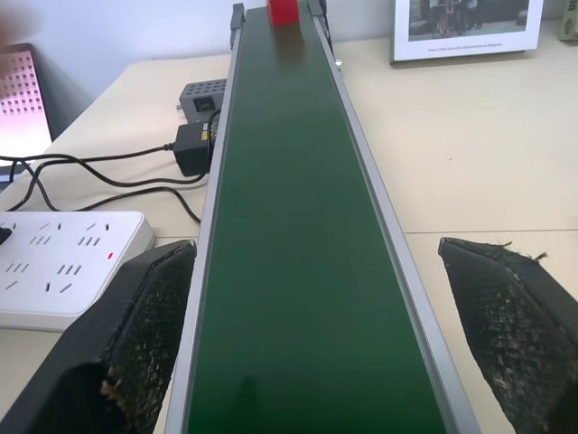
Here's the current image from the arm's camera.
Query: Quick one: the power strip at x=64, y=263 or point x=522, y=351, which is farther out from the camera? Format: JSON
Result: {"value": "power strip at x=64, y=263"}
Query: Give me the depth of point x=86, y=321. Use inches. Format: JSON
Result: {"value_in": 2.5}
Query: Is point x=412, y=298 or is point x=534, y=281 the farther one from the camera? Format: JSON
Result: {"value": "point x=412, y=298"}
Query: How far does point x=148, y=277 lie from the point of view of this shot, in inches? Format: JSON
Result: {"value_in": 2.9}
Query: What depth would a depth sensor at the camera report for point x=134, y=173, in inches? Format: JSON
Result: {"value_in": 14.9}
Query: Check whether the distance from the camera to point x=528, y=325 exceeds 2 inches. Format: JSON
Result: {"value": true}
